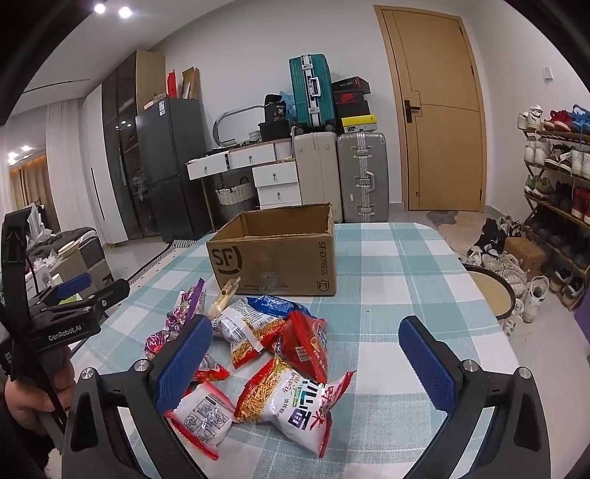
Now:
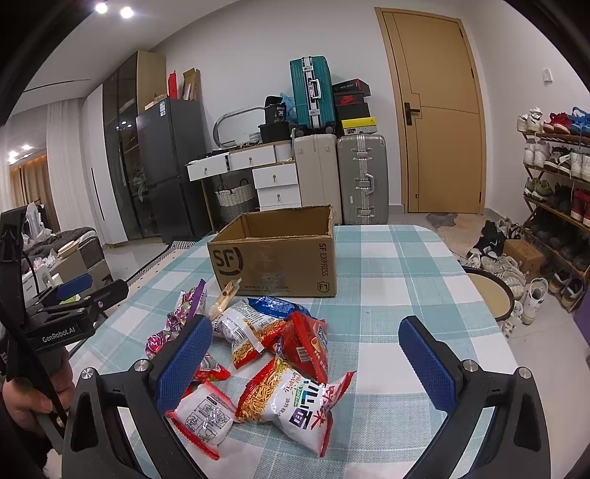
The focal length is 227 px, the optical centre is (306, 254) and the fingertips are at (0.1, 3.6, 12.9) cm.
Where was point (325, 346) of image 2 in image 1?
[325, 346]
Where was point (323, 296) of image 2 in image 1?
[323, 295]
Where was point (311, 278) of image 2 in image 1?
[311, 277]
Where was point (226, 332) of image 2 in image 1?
[225, 331]
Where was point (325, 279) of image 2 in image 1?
[325, 278]
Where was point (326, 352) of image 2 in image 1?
[326, 352]
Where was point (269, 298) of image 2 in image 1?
[268, 297]
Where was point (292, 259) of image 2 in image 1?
[292, 257]
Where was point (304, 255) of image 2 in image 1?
[303, 254]
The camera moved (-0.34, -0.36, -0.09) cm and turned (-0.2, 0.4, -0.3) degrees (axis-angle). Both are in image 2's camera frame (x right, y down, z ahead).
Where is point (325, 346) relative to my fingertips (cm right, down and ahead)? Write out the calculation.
Match in image 1: (325, 346)
Lens distortion: small
Corrected for the turn = (325, 346) rotated by (0.2, -0.4, 0.3) degrees = (323, 345)
Disparity in x = 323 - 325 = -2 px, too small to triangulate
Depth ~ 26.1 cm
Right of the camera ~ 2.4 cm
Down from the camera ~ 11.4 cm
From the fingertips = (right, down, depth) - fingertips = (2.4, 11.4, 26.1) - (0.1, 3.6, 12.9) = (2.3, 7.8, 13.2) cm
If I closed now, would that point be between the fingertips? no
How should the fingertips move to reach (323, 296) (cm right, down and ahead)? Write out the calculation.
Match in image 1: (323, 295)
Lens distortion: small
Corrected for the turn = (323, 295) rotated by (0.2, -0.4, 0.3) degrees = (321, 294)
Disparity in x = 321 - 323 = -2 px, too small to triangulate
Depth ~ 38.5 cm
Right of the camera ~ 3.0 cm
Down from the camera ~ 7.3 cm
From the fingertips = (right, down, depth) - fingertips = (3.0, 7.3, 38.5) - (0.1, 3.6, 12.9) = (2.9, 3.7, 25.6) cm
If I closed now, would that point be between the fingertips? no
